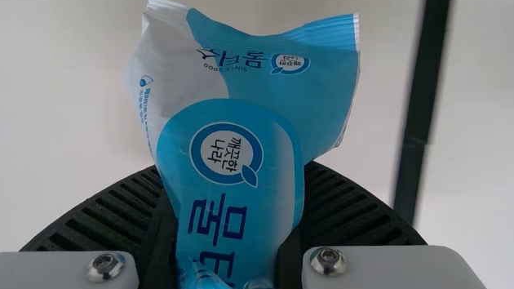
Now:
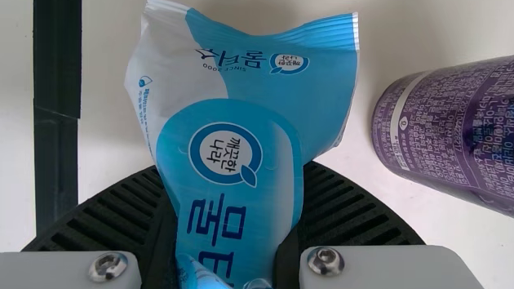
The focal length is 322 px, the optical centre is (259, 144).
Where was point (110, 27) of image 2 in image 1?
[461, 81]
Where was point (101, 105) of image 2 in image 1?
[447, 138]
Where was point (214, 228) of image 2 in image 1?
moved
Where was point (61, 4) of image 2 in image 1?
[430, 64]
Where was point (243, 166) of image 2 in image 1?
moved
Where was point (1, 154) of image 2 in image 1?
[374, 170]
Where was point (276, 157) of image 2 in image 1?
moved
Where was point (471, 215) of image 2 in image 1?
out of view
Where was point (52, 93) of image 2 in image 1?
[414, 128]
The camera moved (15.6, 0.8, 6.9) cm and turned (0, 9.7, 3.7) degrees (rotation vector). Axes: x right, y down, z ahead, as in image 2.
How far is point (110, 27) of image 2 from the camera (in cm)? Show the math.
Same point in image 1: (461, 81)
Lens distortion: small
Without the rotation = (461, 81) rotated by (0, -9.7, -3.7) degrees = (388, 76)
Disparity in x = 388 − 110 = 278 px
Pixels from centre = 388 − 259 = 129 px
Depth = (focal length × move right − pixels from centre × move ahead) / disparity = (322 × 15.6 − 129 × 6.9) / 278 = (5023.2 − 890.1) / 278 = 4133.1 / 278 = 14.9 cm
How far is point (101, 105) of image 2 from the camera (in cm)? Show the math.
Same point in image 1: (447, 138)
Lens distortion: small
Without the rotation = (447, 138) rotated by (0, -9.7, -3.7) degrees = (379, 129)
Disparity in x = 379 − 101 = 278 px
Pixels from centre = 379 − 259 = 120 px
Depth = (focal length × move right − pixels from centre × move ahead) / disparity = (322 × 15.6 − 120 × 6.9) / 278 = (5023.2 − 828) / 278 = 4195.2 / 278 = 15.1 cm
